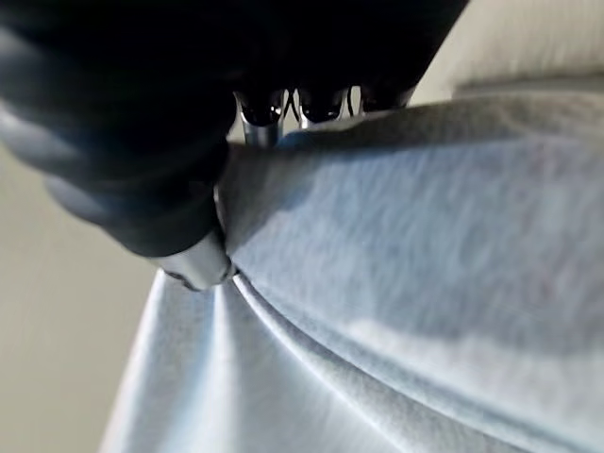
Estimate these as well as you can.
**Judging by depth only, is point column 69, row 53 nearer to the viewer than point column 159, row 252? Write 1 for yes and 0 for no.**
1

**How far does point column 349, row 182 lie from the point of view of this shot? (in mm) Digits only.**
90

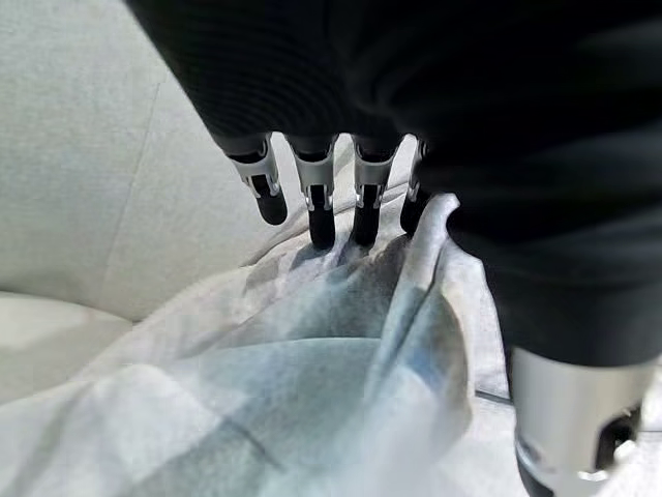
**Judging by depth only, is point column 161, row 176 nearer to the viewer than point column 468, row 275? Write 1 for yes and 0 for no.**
0

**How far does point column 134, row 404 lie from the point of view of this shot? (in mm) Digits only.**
131

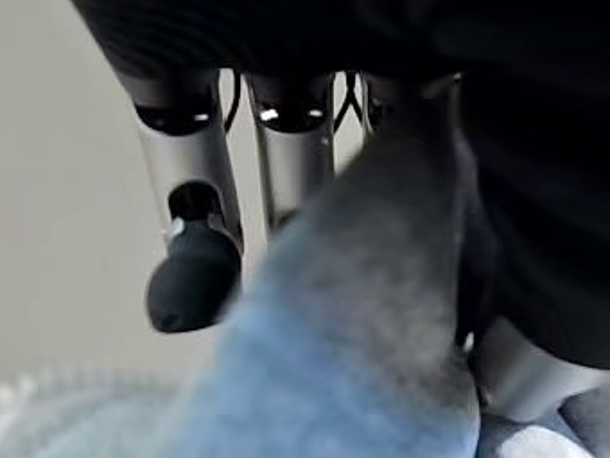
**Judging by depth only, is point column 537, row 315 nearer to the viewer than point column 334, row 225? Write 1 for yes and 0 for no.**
1

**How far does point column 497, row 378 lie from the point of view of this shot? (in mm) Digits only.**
94

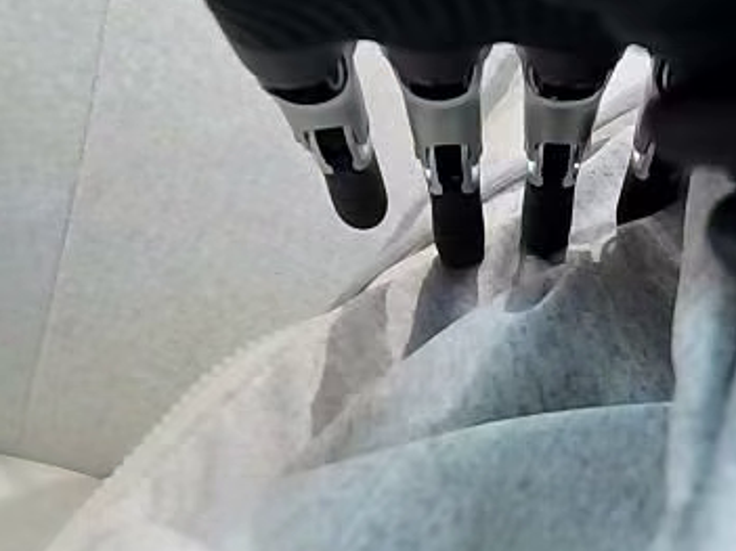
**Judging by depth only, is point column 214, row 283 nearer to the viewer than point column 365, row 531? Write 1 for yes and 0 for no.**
0

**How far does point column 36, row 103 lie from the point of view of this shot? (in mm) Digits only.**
415

